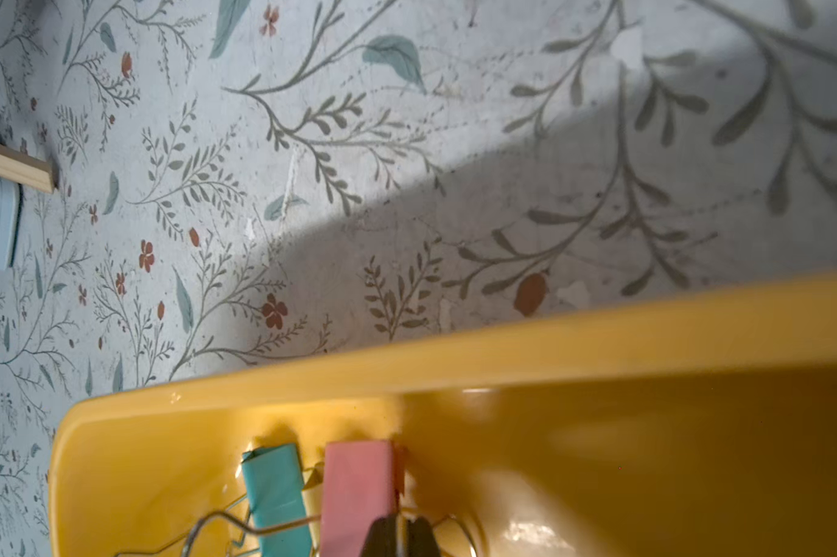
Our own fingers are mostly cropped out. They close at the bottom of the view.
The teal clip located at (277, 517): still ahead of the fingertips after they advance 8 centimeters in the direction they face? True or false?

false

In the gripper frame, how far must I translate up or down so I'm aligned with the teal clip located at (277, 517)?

3.9 centimeters down

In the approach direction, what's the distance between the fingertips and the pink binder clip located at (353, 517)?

0.6 centimeters

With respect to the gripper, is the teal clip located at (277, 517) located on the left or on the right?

left

